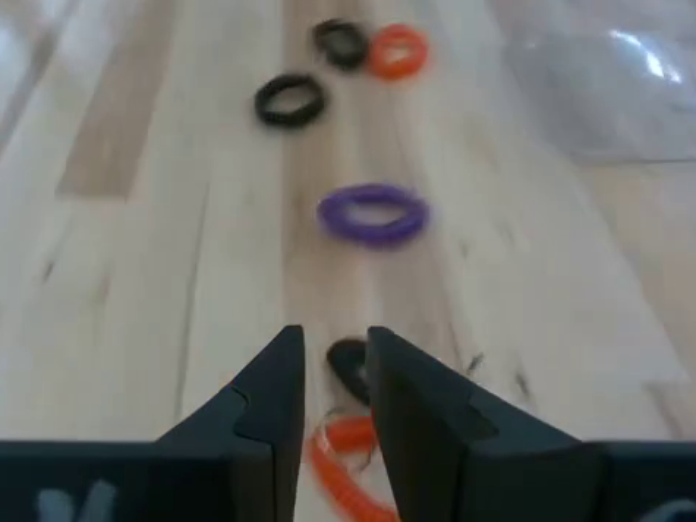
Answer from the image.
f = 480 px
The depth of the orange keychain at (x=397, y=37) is 35.5 centimetres.
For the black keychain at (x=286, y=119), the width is 4.6 centimetres.
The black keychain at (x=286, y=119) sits 30.4 centimetres from the camera.
